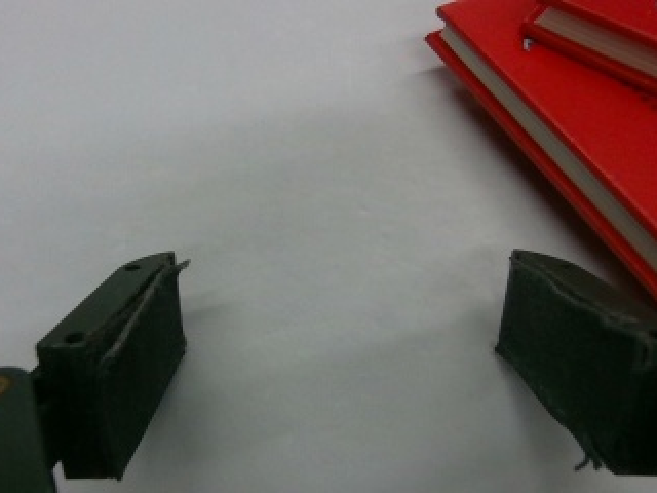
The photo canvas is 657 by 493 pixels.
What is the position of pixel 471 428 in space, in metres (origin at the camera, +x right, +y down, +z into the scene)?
(0.031, 0.040, 0.099)

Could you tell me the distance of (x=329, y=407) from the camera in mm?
99

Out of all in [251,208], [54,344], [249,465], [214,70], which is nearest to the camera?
[54,344]

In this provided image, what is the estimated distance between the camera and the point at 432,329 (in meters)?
0.108

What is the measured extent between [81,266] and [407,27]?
0.421ft

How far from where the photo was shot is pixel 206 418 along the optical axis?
96 millimetres

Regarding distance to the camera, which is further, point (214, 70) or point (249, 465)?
point (214, 70)

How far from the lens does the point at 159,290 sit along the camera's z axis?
7.8cm

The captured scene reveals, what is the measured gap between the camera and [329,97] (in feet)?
0.454

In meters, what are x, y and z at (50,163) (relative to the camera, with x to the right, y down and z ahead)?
(-0.079, -0.024, 0.123)

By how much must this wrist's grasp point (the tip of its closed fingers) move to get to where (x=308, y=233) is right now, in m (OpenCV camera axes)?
(-0.010, -0.011, 0.004)

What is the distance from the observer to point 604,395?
0.067 metres

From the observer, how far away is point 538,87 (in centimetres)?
11.2

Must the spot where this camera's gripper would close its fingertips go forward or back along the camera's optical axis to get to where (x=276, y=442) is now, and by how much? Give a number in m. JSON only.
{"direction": "back", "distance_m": 0.019}

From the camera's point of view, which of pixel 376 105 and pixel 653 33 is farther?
pixel 376 105

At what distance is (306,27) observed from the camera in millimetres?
152

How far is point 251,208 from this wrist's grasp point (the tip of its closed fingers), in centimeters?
3.1

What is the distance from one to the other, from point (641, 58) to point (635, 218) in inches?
1.59

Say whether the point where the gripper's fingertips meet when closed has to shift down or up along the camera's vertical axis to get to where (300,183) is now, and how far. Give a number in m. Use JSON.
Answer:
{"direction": "up", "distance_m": 0.025}

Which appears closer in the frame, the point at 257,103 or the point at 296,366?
the point at 296,366

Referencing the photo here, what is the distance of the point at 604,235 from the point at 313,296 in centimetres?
6.9

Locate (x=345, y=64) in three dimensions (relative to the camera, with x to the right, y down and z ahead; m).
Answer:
(0.005, -0.059, 0.145)

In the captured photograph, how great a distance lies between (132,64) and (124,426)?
118 mm

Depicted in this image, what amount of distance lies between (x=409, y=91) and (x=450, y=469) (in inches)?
4.18

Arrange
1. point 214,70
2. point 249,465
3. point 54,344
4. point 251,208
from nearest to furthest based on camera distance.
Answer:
point 54,344 → point 249,465 → point 251,208 → point 214,70

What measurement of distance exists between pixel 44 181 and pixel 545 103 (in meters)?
0.133

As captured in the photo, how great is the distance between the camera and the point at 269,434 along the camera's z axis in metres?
0.096
